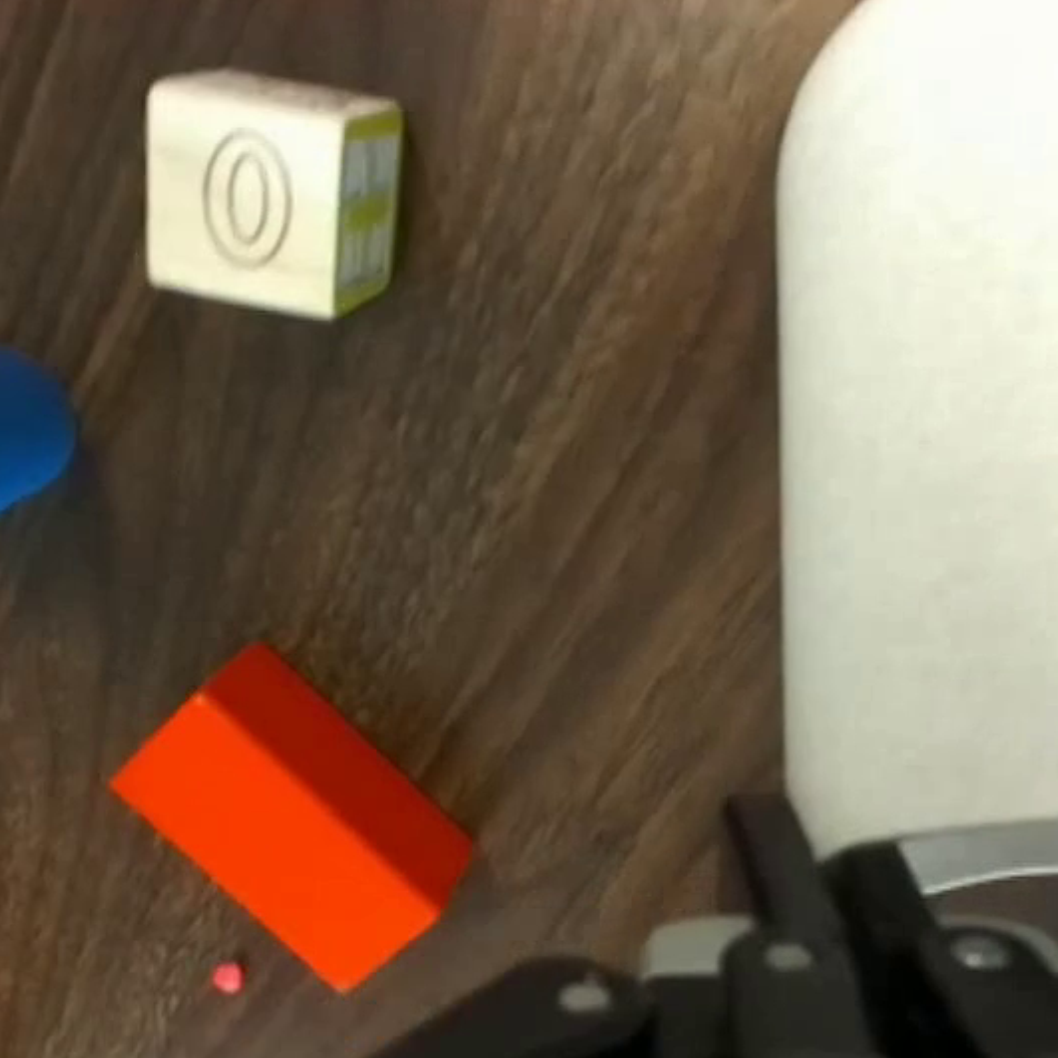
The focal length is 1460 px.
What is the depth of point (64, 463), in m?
0.276
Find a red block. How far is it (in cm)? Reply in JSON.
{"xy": [265, 788], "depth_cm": 26.3}
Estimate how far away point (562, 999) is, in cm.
12.0
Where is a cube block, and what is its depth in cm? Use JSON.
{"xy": [273, 156], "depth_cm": 21.6}
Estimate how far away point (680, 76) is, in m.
0.227
